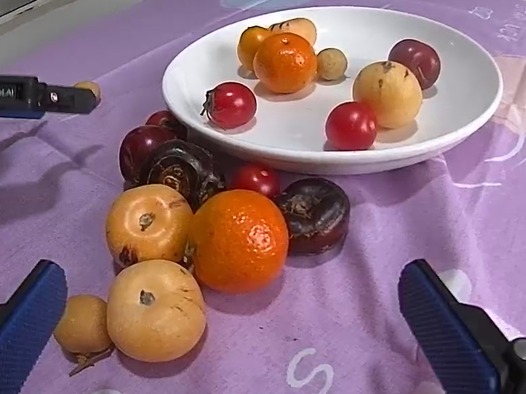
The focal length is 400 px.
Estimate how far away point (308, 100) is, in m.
0.302
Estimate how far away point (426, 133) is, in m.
0.243
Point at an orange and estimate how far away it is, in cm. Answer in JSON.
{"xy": [238, 236], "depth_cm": 16.3}
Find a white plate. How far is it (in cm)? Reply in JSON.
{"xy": [285, 132], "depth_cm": 27.1}
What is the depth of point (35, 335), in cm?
8.7
